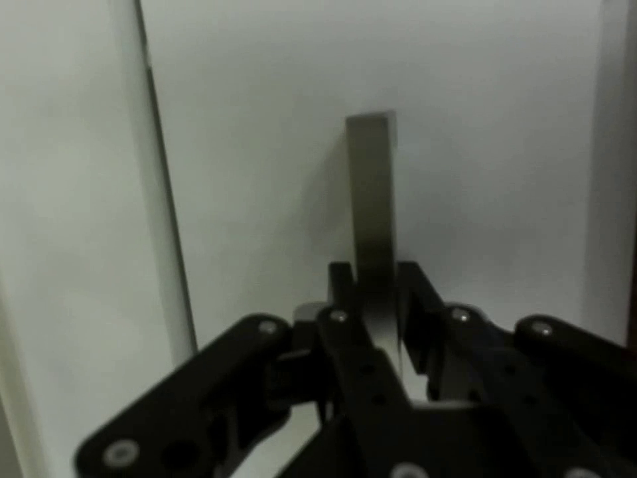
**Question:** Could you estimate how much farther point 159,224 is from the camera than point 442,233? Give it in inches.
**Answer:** 1.1

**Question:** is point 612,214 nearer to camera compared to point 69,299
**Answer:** Yep.

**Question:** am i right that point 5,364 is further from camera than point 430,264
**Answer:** Yep.

